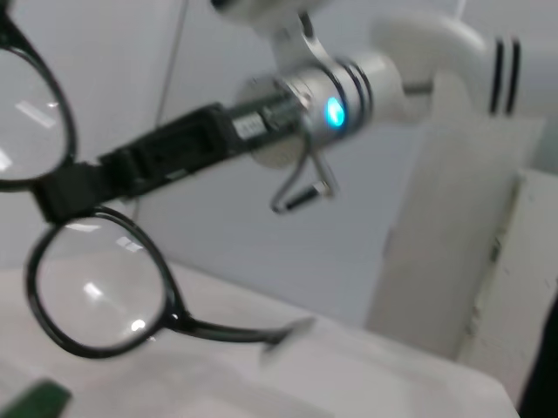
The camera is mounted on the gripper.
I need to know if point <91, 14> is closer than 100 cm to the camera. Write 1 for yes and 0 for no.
1

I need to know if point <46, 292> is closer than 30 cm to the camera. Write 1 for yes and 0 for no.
0

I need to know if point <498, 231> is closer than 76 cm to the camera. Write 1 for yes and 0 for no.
0

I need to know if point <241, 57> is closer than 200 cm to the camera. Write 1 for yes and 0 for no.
1

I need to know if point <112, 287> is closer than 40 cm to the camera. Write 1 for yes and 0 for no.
0

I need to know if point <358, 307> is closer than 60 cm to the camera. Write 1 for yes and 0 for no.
0

